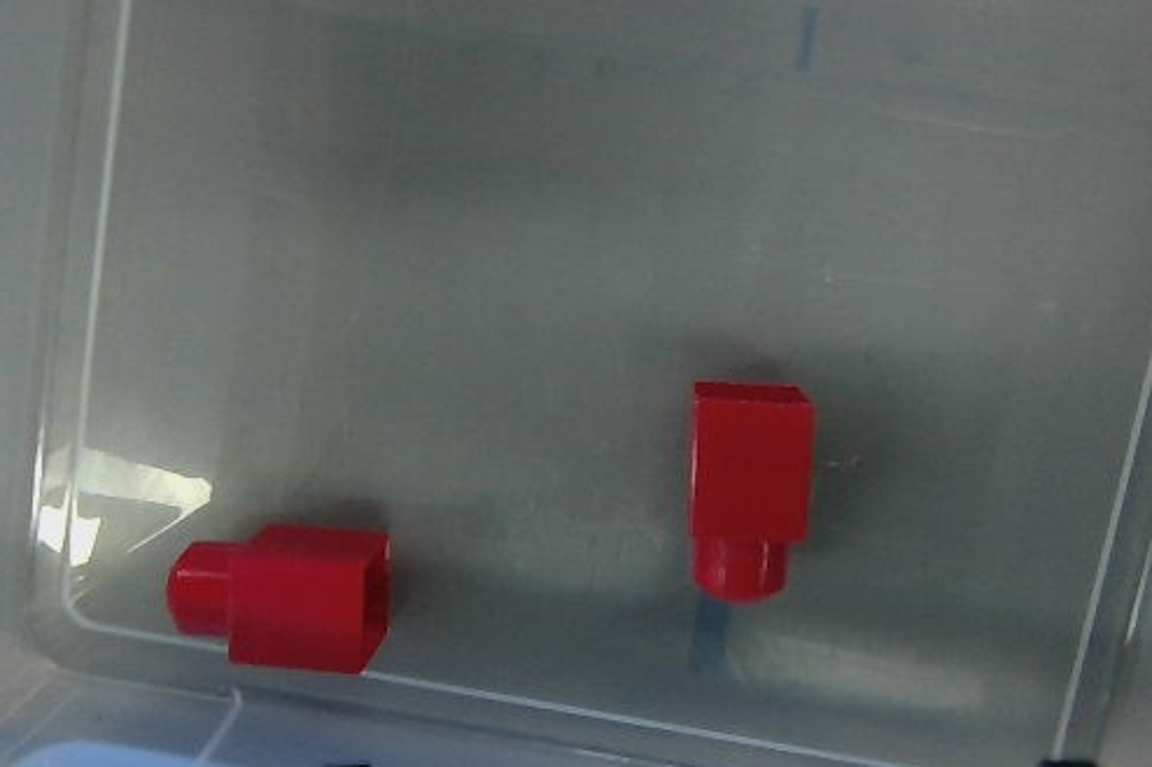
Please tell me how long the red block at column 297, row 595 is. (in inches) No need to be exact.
around 2 inches
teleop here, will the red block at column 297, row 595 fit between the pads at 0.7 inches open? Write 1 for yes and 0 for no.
0
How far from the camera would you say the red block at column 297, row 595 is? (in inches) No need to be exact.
around 11 inches
